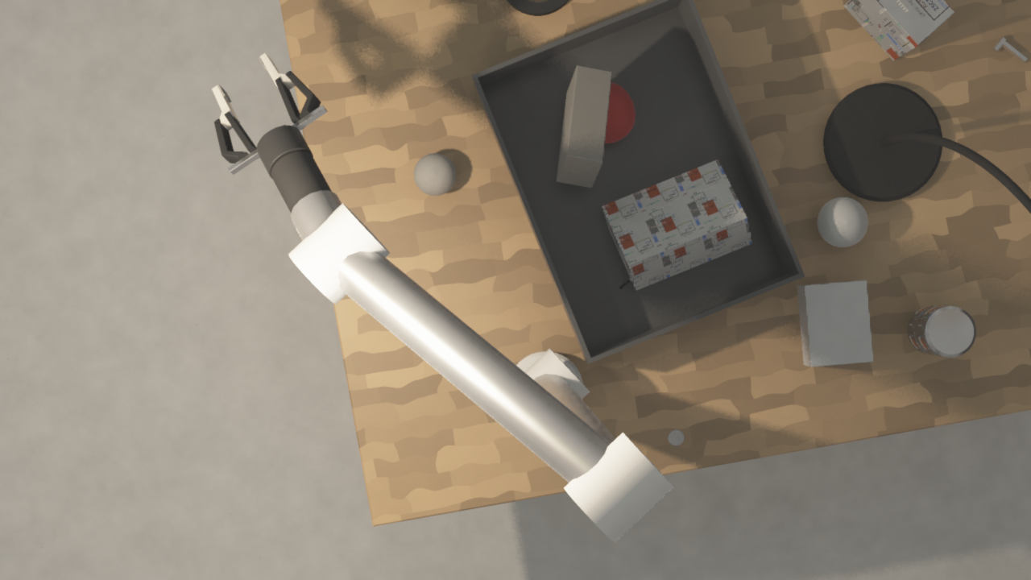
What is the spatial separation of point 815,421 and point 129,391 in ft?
3.958

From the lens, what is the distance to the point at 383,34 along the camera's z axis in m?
2.613

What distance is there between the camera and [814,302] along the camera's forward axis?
2.544m

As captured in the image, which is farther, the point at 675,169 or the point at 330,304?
the point at 330,304

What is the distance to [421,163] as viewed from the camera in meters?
2.567

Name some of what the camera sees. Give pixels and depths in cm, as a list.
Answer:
- coin (676, 437): 261.1 cm
- ball (435, 174): 255.6 cm

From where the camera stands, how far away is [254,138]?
3.218 m

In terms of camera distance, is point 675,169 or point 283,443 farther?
point 283,443

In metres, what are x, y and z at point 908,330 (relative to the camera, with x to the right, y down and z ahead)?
(0.526, 0.054, 2.597)

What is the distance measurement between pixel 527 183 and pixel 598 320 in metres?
0.208

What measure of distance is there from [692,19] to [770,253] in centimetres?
33.3

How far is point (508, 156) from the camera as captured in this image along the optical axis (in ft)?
8.179

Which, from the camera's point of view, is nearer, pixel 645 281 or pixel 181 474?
pixel 645 281

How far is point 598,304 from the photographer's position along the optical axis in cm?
261.0

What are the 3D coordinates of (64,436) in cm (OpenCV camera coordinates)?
(-74.7, 24.2, 321.8)

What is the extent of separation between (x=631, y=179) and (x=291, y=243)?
80.8 cm

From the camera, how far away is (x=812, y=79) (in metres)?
2.613

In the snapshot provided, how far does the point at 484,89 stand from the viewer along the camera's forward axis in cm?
261.0
